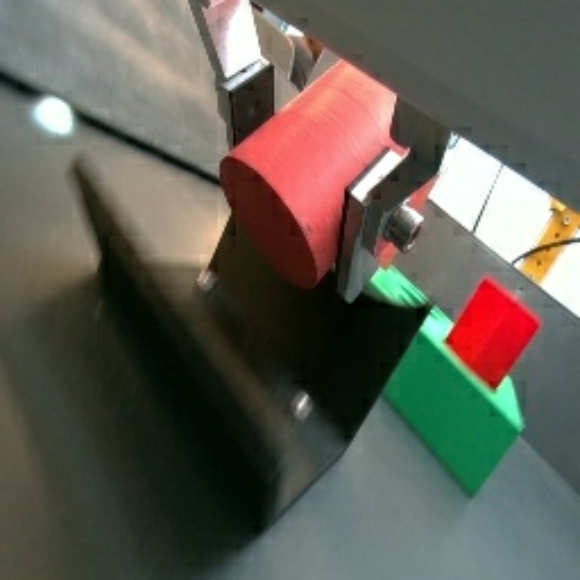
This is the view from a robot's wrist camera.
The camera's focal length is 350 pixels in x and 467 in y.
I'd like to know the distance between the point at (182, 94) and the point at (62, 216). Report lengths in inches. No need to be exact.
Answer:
They're about 10in apart.
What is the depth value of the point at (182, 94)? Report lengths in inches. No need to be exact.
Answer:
Depth: 16in.
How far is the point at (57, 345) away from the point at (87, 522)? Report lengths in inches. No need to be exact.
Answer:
About 2in.
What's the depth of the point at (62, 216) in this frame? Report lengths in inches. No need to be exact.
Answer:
Approximately 7in.
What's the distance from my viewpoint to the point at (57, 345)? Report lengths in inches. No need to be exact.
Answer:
Estimated at 5in.
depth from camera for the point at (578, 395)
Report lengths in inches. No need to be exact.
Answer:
The point at (578, 395) sits about 18in away.
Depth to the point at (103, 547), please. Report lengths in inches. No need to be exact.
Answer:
Approximately 3in.
